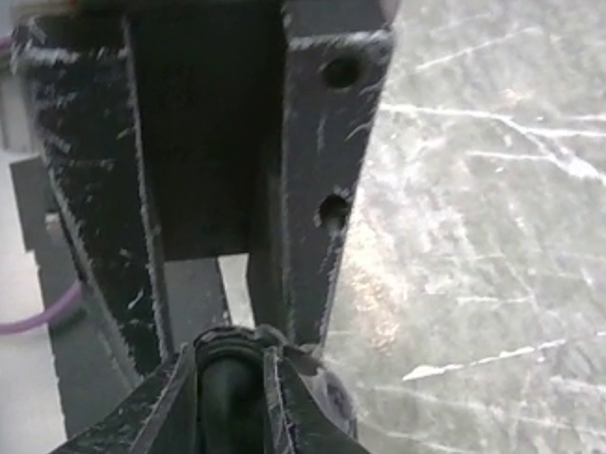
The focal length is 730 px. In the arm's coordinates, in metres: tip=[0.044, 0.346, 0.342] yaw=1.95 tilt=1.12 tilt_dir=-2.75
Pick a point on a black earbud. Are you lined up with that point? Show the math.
Black earbud: at (231, 380)
Where the gripper would land if lowered vertically: (229, 378)
Gap right in the image ≈ 0.001 m
Gap up in the image ≈ 0.000 m
Image right, in the arm's axes = (cos(yaw), sin(yaw)) = (cos(1.95), sin(1.95)) = (-0.370, 0.929)
Image up, in the arm's axes = (-sin(yaw), cos(yaw)) = (-0.929, -0.370)
Move = gap right * image right + gap up * image up = 0.001 * (-0.370, 0.929) + 0.000 * (-0.929, -0.370) = (0.000, 0.001) m
Target = tip + move = (0.044, 0.346) + (0.000, 0.001) = (0.044, 0.347) m
Length of the move = sqrt(0.000^2 + 0.001^2) = 0.001 m
Lined up (within 0.02 m)? 0.001 < 0.02, so yes
